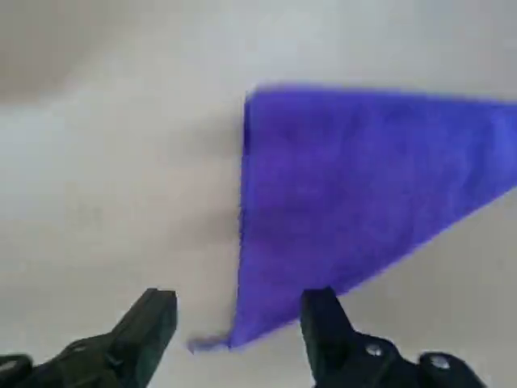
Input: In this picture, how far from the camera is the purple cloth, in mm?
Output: 269
